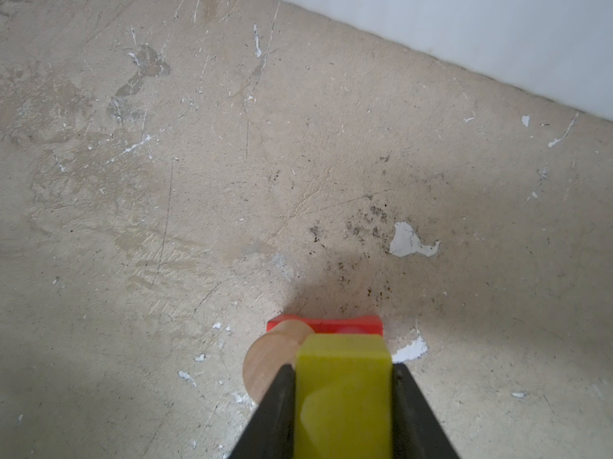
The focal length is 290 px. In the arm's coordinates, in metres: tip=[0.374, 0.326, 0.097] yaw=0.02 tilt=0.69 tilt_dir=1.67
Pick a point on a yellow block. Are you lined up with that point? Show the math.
Yellow block: pixel (342, 364)
Going straight down, the gripper lands at: (337, 382)
Error right in the picture ≈ 0.002 m
Error up in the picture ≈ 0.007 m
Picture right, in the arm's axes = (cos(yaw), sin(yaw)) = (cos(0.02), sin(0.02)) = (1.000, 0.020)
Picture up, in the arm's axes = (-sin(yaw), cos(yaw)) = (-0.020, 1.000)
Move = error right × picture right + error up × picture up = 0.002 × (1.000, 0.020) + 0.007 × (-0.020, 1.000) = (0.002, 0.007) m
Target = tip + move = (0.374, 0.326) + (0.002, 0.007) = (0.376, 0.333) m
Length of the move = √(0.002² + 0.007²) = 0.007 m
Lined up (within 0.02 m)? 0.007 < 0.02, so yes
